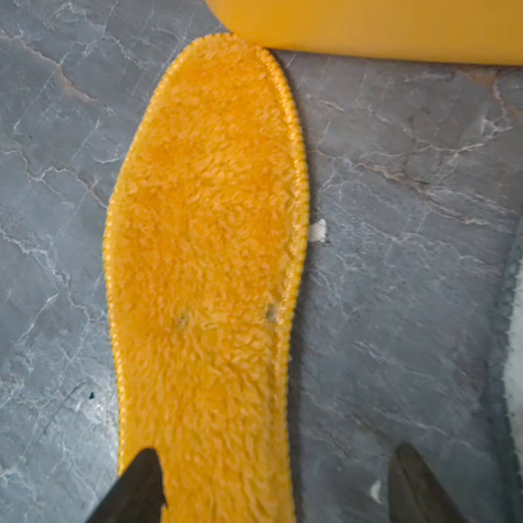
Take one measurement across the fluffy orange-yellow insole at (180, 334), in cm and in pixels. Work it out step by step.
Actual span ≈ 6.5 cm
Opposite edges: (111, 334), (289, 335)
Apparent span = √((289 - 111)² + (335 - 334)²) = 178 px
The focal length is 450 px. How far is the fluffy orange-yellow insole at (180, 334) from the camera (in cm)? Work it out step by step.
Distance from the camera = focal length × actual span / apparent span = 450 × 6.5 / 178 = 16.4 cm
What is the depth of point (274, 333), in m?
0.152
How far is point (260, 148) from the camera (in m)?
0.177
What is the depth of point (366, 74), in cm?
18.5
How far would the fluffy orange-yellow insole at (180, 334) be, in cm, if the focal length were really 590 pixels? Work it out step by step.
Distance from the camera = focal length × actual span / apparent span = 590 × 6.5 / 178 = 21.5 cm
